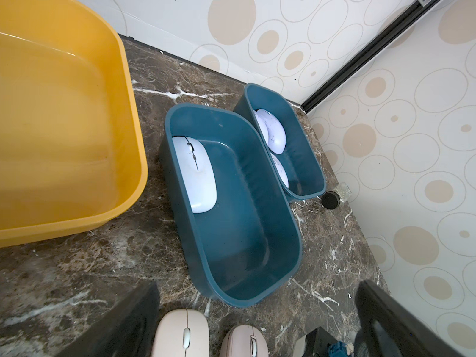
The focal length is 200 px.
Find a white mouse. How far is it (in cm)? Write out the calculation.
Position in the image: (196, 167)
Edge pixels: (186, 136), (208, 210)
Apparent span = sqrt((208 - 186)^2 + (210 - 136)^2) = 77 px
True span: about 10.7 cm
Distance = focal length * true span / apparent span = 200 * 10.7 / 77 = 27.8 cm
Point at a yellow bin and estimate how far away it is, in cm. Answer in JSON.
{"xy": [61, 165], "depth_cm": 20.2}
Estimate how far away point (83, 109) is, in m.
0.237
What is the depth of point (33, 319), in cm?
15.5
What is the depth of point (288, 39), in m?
0.501
